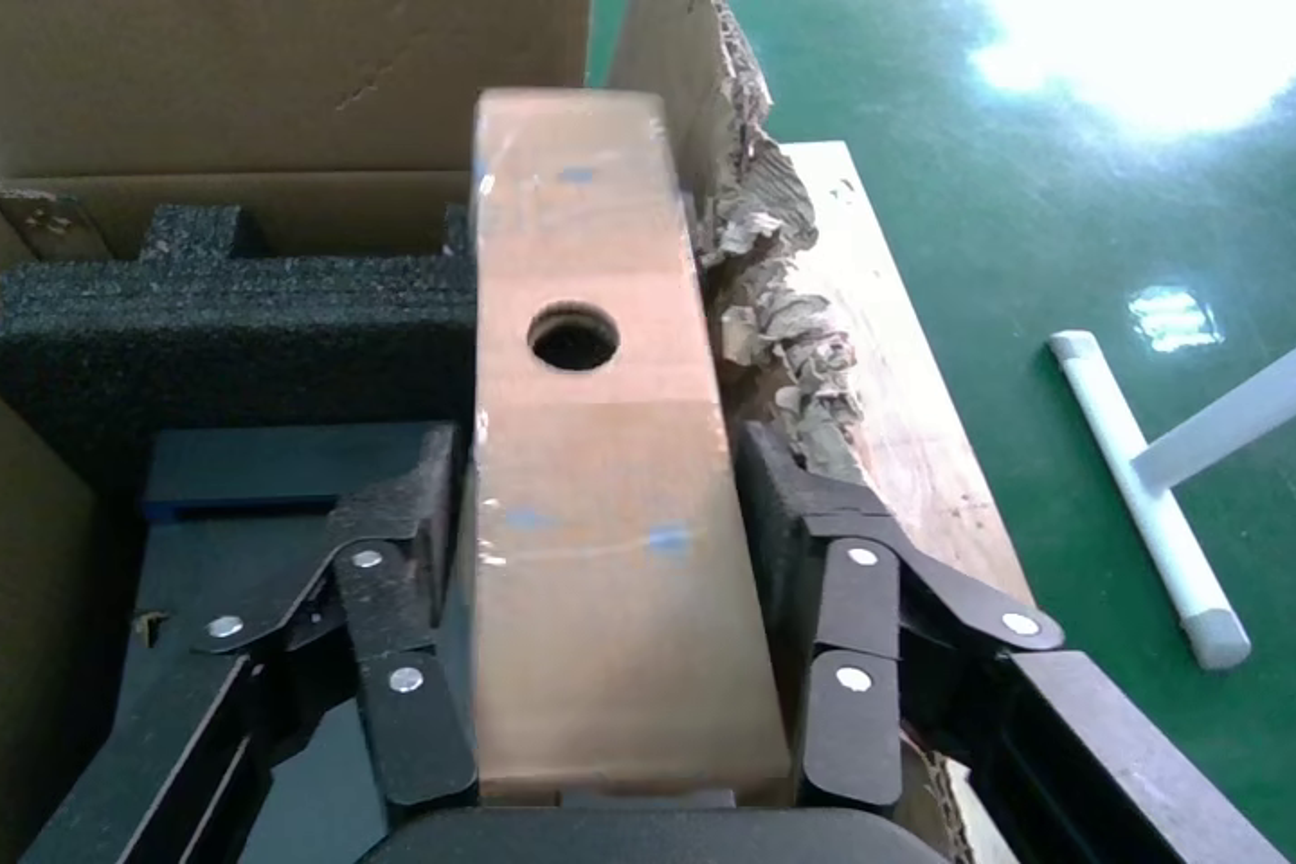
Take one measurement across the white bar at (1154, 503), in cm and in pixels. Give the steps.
Actual size ≈ 52.4 cm
Edge pixels: (1073, 331), (1230, 665)
Size in pixels = √((1230 - 1073)² + (665 - 331)²) = 369 px
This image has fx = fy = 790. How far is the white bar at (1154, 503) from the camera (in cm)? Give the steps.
Distance = focal length × actual size / size in pixels = 790 × 52.4 / 369 = 112.2 cm
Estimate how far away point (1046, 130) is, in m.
1.507
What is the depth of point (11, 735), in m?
0.354
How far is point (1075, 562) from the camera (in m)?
1.114
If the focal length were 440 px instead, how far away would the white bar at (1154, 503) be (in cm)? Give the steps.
Distance = focal length × actual size / size in pixels = 440 × 52.4 / 369 = 62.5 cm
